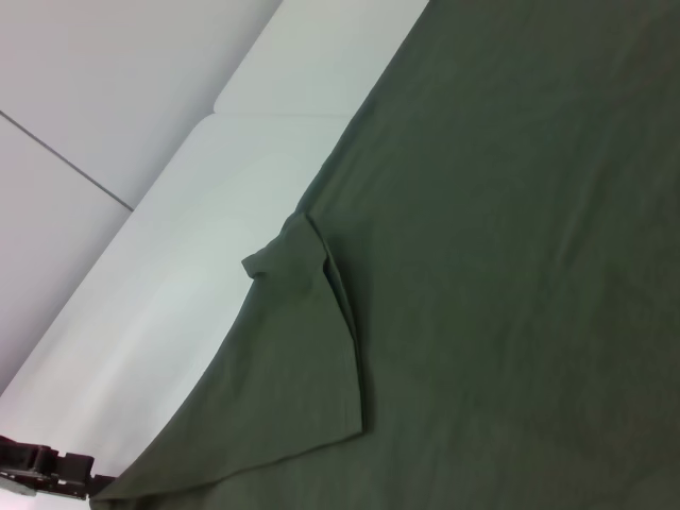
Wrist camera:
**Question:** Which one is less deep in the scene, the spot at pixel (75, 340) or the shirt near (510, 213)?
**Answer:** the shirt near (510, 213)

**Question:** Which one is less deep in the scene, the spot at pixel (651, 145) or the spot at pixel (334, 157)?
**Answer:** the spot at pixel (651, 145)

**Question:** At what distance from the camera does the spot at pixel (290, 427) appear? Report lengths in millimeters. Roughly is fine.
**Answer:** 427 mm

**Question:** i need the depth for the spot at pixel (394, 354)
Report lengths in millimeters. Roughly is fine.
**Answer:** 408 mm

**Question:** What is the depth value of the spot at pixel (253, 442)? Report lengths in millimeters. Roughly is fine.
**Answer:** 440 mm

